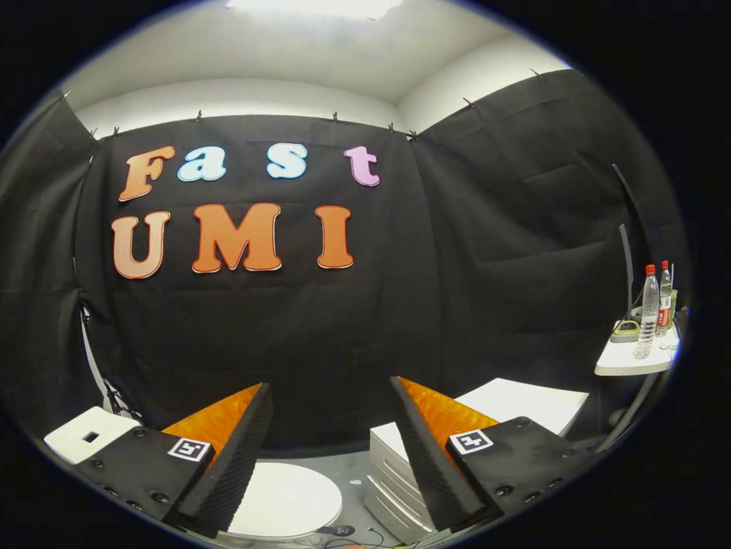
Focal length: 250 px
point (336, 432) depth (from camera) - 1103 millimeters
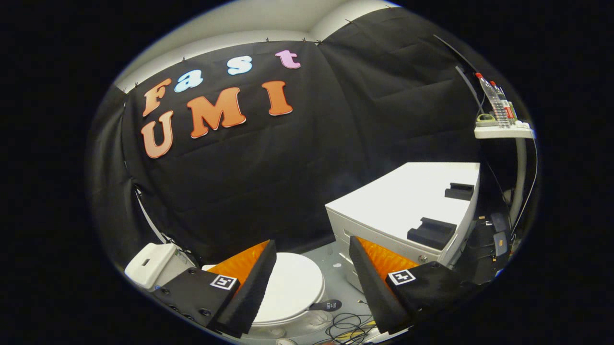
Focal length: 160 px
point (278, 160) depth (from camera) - 1049 millimeters
